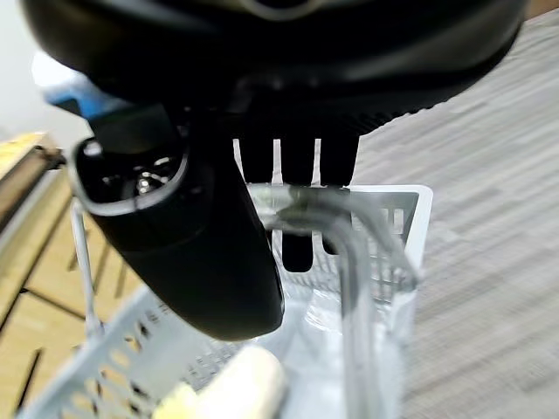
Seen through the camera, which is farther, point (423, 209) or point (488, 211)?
point (488, 211)

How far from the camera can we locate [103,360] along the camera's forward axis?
0.29 metres

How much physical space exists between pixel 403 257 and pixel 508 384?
23.07 inches

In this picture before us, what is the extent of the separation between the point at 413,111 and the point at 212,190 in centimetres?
5.0

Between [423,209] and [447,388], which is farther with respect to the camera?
[447,388]

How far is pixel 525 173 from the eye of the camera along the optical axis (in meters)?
0.88

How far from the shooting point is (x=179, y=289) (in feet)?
0.23

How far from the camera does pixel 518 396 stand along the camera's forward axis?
510mm

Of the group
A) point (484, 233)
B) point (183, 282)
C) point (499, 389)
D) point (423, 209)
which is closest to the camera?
point (183, 282)

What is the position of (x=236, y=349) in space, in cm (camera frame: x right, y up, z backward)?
(-5.7, -17.8, -35.8)

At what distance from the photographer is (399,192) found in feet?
1.00

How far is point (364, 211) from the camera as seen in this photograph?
11.4cm

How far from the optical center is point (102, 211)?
0.06 metres

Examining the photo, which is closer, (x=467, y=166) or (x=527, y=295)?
(x=527, y=295)

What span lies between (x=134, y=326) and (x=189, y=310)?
293mm

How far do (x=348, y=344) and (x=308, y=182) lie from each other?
0.09 m

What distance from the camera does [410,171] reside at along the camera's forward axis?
3.620ft

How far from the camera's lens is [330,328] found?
384mm

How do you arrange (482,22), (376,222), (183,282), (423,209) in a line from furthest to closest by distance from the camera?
(423,209) → (376,222) → (183,282) → (482,22)

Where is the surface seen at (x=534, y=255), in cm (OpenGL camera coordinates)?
(66.9, -9.8, -68.3)

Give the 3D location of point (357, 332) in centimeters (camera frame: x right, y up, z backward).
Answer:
(4.0, -5.8, -13.4)

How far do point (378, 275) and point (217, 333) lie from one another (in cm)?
24.3

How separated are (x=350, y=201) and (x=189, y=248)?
68mm
